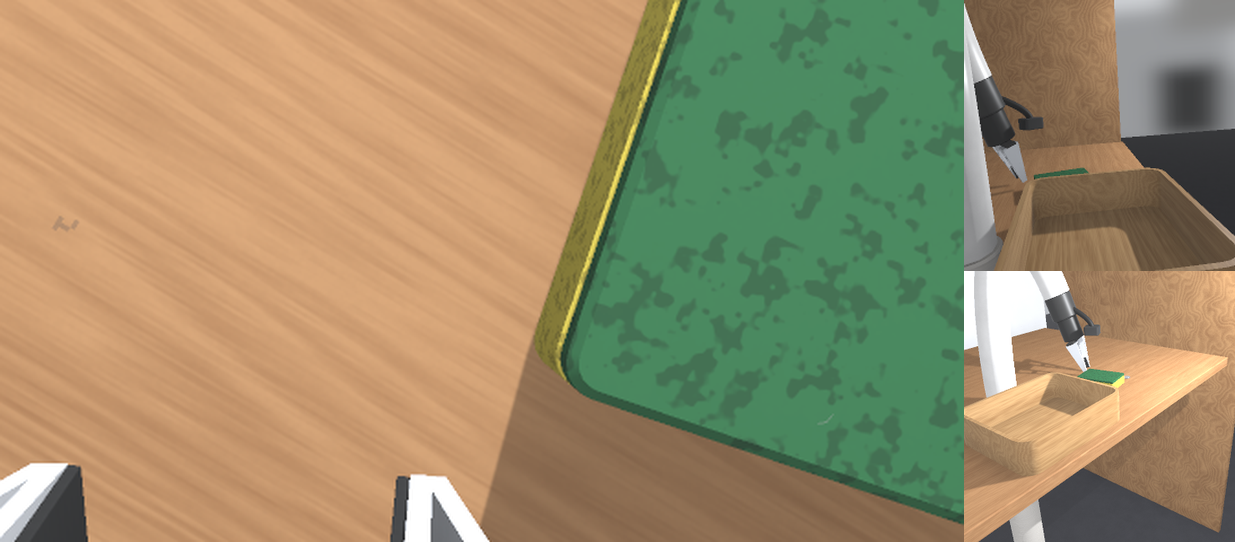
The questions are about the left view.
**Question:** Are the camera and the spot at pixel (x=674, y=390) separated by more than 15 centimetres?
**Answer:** No

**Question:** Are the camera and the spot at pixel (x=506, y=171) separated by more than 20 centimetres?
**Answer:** No

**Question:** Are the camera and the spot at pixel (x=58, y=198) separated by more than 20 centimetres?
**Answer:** No

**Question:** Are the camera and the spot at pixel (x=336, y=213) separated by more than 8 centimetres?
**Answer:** Yes

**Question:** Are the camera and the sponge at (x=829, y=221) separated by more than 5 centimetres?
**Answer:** Yes

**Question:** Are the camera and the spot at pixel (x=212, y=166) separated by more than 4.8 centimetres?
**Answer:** Yes

